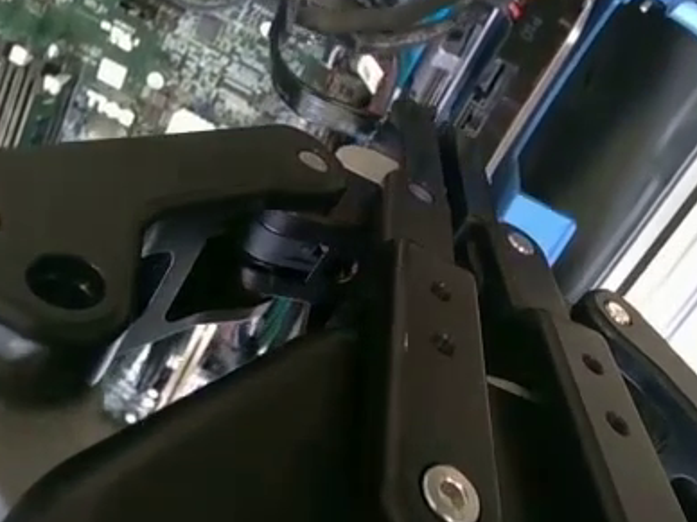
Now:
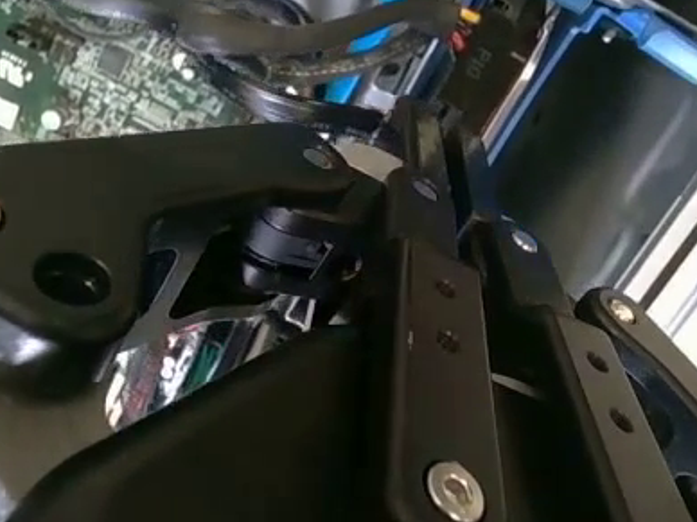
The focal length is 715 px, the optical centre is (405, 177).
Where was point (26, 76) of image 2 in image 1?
[134, 42]
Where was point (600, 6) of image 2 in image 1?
out of view
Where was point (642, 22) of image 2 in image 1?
out of view
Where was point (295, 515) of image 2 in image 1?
on the gripper
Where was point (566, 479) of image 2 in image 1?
on the gripper
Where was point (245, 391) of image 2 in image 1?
on the gripper
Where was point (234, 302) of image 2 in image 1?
on the gripper
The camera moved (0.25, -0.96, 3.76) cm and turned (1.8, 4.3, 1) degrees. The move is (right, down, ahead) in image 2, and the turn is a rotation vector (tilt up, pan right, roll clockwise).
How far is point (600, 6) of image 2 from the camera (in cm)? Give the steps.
Same point in image 1: out of view, so can't triangulate
Estimated depth ≈ 18.3 cm
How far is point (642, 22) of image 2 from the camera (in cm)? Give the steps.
Same point in image 1: out of view, so can't triangulate
Estimated depth ≈ 17.4 cm
